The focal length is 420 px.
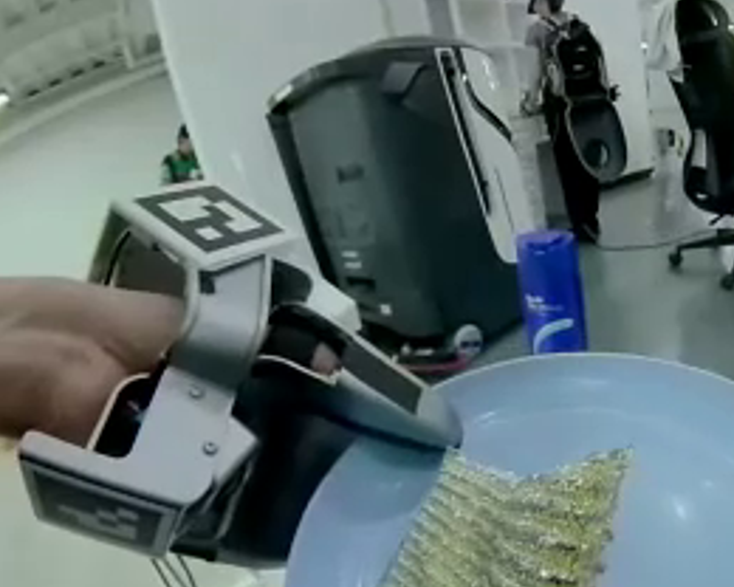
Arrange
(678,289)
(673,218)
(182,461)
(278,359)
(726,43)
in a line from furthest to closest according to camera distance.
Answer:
(673,218) > (678,289) > (726,43) > (278,359) > (182,461)

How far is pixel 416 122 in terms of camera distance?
128.3cm

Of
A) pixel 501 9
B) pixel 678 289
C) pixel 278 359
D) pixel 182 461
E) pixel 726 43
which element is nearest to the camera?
pixel 182 461

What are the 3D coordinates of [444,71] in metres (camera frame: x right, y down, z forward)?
(0.204, -0.692, 1.304)

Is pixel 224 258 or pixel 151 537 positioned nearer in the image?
pixel 151 537

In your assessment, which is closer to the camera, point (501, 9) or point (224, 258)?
point (224, 258)

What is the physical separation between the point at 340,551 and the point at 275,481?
0.047 meters

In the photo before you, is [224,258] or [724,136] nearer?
[224,258]

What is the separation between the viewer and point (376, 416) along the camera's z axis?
7.41 inches

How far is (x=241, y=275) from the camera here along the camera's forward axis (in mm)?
180

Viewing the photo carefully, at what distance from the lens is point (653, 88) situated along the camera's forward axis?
3268 mm

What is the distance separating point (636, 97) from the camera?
10.743 ft

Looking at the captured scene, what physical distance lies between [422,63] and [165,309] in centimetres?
130.4

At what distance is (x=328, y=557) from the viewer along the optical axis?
0.513ft

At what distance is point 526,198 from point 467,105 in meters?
0.418

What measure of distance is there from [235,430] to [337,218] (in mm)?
1404

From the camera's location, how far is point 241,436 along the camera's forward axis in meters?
0.153

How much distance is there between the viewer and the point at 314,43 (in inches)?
91.32

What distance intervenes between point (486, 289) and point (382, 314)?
37.9cm

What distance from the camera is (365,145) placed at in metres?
1.288

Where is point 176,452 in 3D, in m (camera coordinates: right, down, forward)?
(-0.064, 0.048, 0.136)

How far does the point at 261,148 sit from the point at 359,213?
482mm

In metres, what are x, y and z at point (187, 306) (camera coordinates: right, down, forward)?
(-0.065, 0.003, 0.160)
